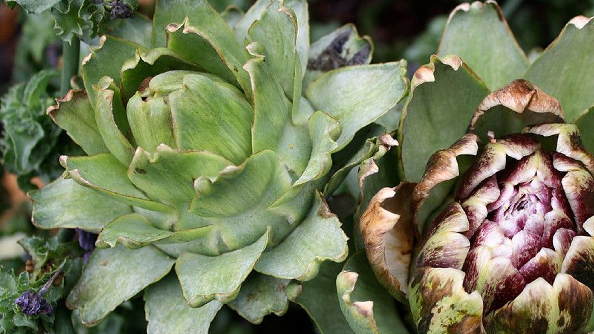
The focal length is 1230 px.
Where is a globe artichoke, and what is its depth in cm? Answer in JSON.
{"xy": [214, 159], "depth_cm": 39.3}
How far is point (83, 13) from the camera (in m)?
0.42
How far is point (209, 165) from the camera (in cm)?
39.3
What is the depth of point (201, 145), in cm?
39.6
